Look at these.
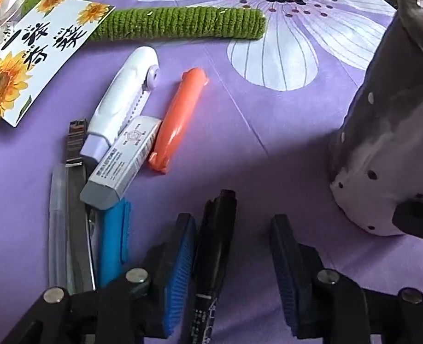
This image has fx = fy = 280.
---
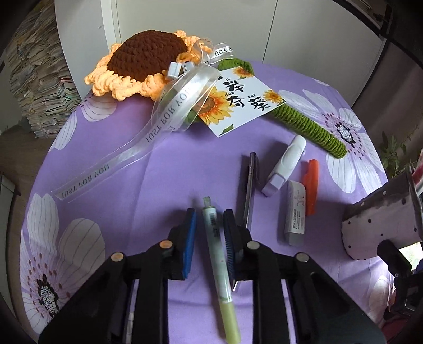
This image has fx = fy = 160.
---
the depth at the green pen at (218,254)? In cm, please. 10.7
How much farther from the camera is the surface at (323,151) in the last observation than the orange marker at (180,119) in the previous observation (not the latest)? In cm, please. 3.2
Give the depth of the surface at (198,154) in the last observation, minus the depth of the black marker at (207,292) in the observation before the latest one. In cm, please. 5.1
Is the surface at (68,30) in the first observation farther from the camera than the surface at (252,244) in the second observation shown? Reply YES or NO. YES
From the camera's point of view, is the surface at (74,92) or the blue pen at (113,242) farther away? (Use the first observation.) surface at (74,92)
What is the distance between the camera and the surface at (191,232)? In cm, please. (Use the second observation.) 9.3
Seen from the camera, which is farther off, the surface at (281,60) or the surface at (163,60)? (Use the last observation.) surface at (281,60)
